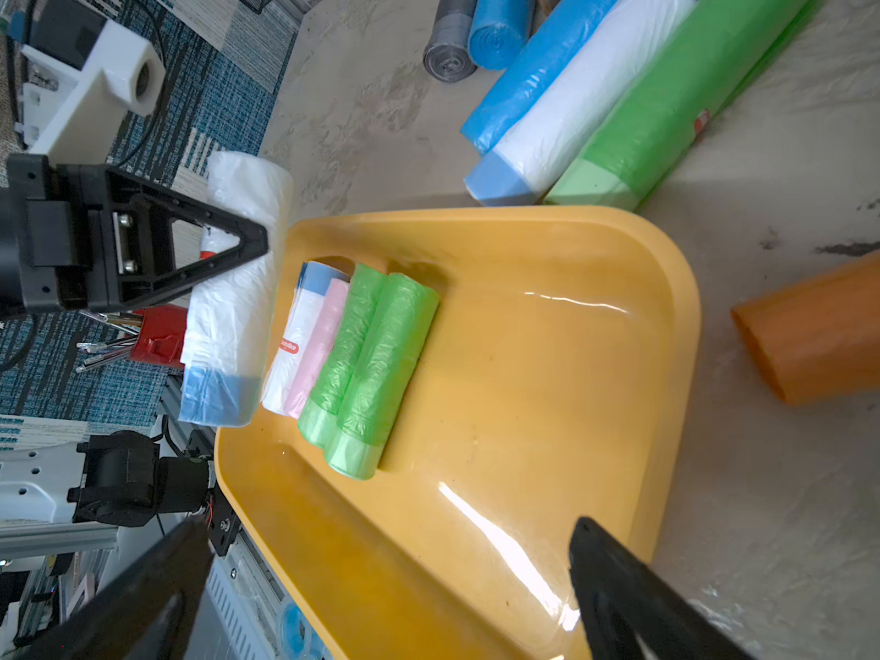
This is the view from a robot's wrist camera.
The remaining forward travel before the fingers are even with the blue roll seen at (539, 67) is 23.9 centimeters.
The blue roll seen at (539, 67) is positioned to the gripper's right.
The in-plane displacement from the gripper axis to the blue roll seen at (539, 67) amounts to 10.2 centimeters right and 12.4 centimeters up.
